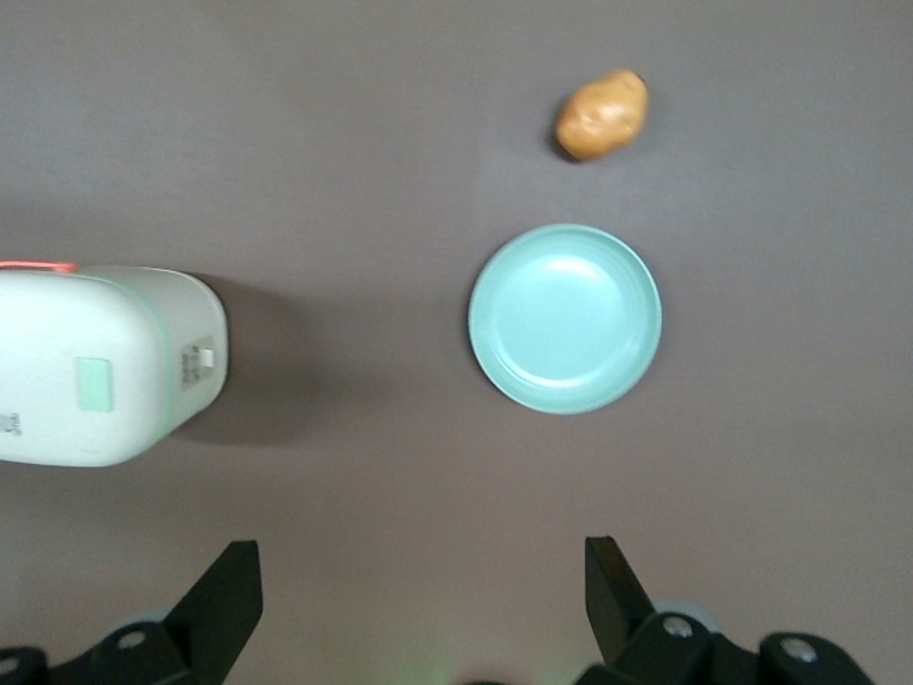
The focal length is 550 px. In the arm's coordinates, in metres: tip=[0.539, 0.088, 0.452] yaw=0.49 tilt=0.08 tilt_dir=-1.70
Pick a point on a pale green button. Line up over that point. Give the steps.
Pale green button: pixel (93, 371)
Going straight down, the gripper lands at: (475, 314)
Offset right in the picture ≈ -0.298 m
Offset up in the picture ≈ -0.018 m
Picture right, in the arm's axes = (cos(yaw), sin(yaw)) = (cos(0.49), sin(0.49)) = (0.882, 0.471)
Picture up, in the arm's axes = (-sin(yaw), cos(yaw)) = (-0.471, 0.882)
Move = offset right * picture right + offset up * picture up = -0.298 * (0.882, 0.471) + (-0.018) * (-0.471, 0.882) = (-0.254, -0.156) m
Goal = tip + move = (0.539, 0.088) + (-0.254, -0.156) = (0.285, -0.068) m
Distance to move = sqrt((-0.254)^2 + (-0.156)^2) = 0.298 m
Already lined up (within 0.02 m)? 0.298 >= 0.02, so no
